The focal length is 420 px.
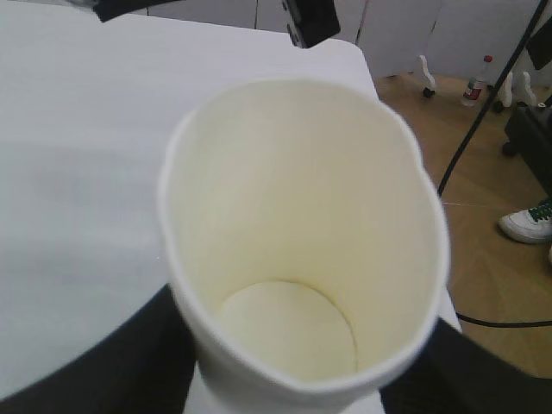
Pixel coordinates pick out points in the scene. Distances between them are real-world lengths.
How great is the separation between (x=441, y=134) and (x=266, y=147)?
1.744m

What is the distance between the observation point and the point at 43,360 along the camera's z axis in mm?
196

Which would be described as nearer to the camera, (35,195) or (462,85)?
(35,195)

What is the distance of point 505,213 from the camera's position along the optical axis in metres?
1.352

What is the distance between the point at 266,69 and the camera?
1.419 ft

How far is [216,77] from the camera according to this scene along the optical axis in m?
0.410

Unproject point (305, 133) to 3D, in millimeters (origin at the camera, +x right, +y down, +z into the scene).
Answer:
(7, -15, 107)

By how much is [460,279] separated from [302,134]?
116.1 cm

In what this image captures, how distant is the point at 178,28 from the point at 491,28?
5.931ft

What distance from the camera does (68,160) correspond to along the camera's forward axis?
29.7 centimetres

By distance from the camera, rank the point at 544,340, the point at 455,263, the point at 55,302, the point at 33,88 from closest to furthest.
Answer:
the point at 55,302
the point at 33,88
the point at 544,340
the point at 455,263

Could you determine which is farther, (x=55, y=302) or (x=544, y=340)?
(x=544, y=340)

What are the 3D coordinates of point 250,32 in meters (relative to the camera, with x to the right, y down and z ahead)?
(-0.030, -0.186, 0.493)

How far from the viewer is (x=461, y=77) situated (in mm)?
2015

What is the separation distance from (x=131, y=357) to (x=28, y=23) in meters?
0.482

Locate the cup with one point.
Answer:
(302, 251)

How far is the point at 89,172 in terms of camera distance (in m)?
0.292

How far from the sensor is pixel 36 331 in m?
0.205
